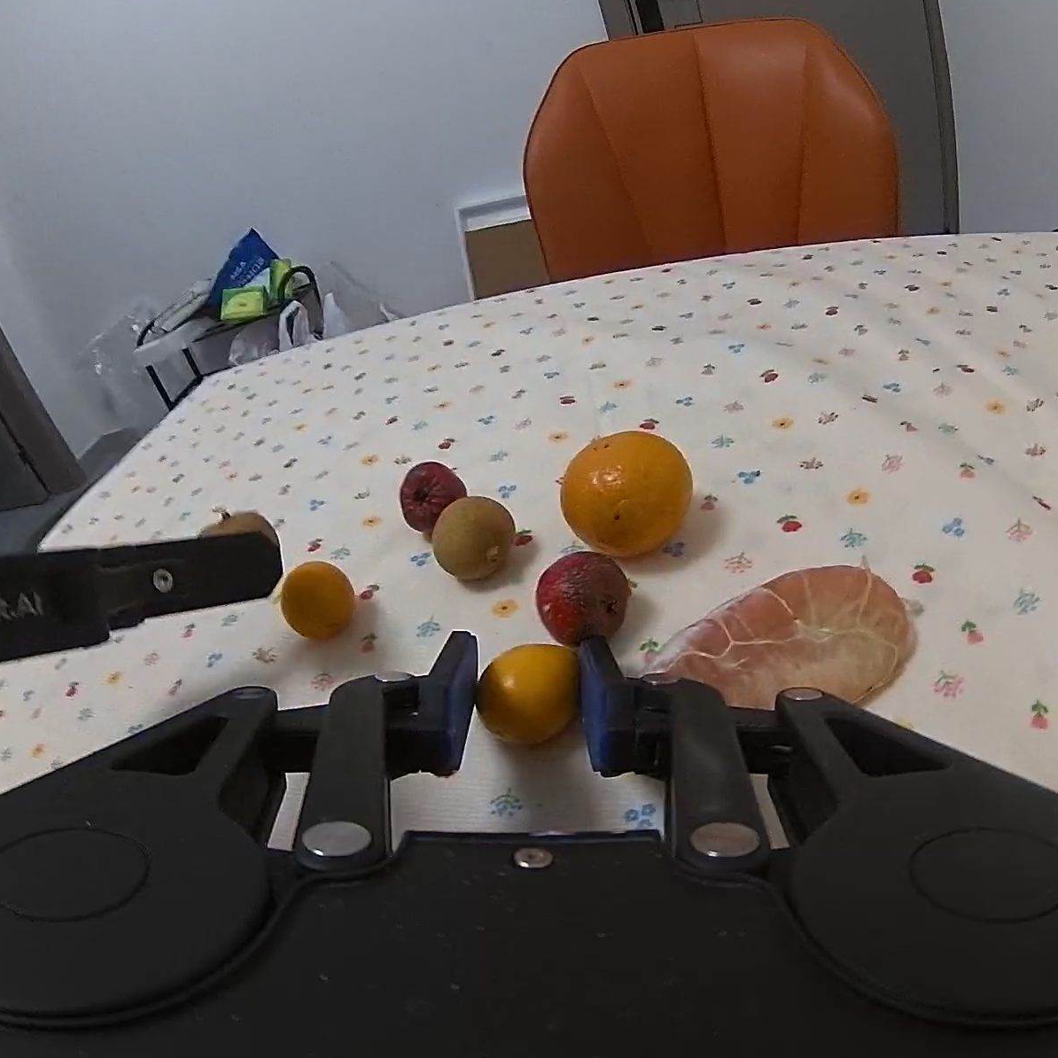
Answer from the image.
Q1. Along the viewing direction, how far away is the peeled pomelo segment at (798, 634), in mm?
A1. Looks like 145mm.

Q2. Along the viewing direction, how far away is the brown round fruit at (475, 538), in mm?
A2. Looks like 207mm.

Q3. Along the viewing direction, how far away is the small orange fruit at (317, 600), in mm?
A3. Looks like 202mm.

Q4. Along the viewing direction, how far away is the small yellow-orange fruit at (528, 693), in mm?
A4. Looks like 129mm.

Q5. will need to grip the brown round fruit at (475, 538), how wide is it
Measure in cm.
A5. I'd say 2.6cm.

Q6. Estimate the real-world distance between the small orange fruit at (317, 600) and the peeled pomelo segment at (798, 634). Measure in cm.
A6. Somewhere around 14.4cm.

